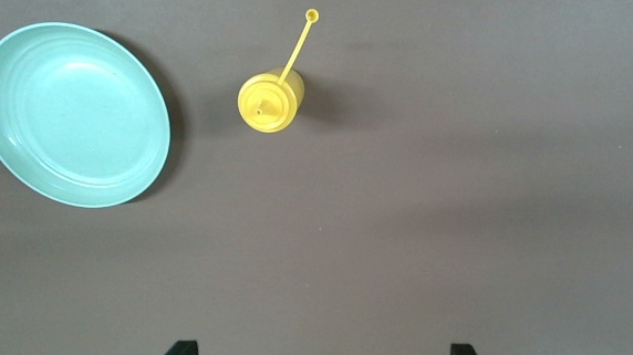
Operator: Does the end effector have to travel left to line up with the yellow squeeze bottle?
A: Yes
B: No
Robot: A
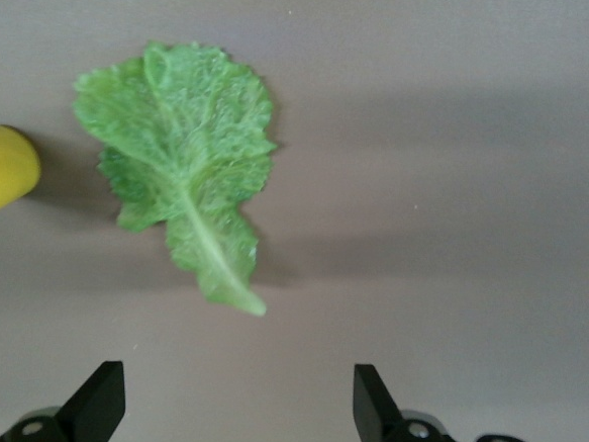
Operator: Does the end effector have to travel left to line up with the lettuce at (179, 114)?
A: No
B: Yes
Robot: B
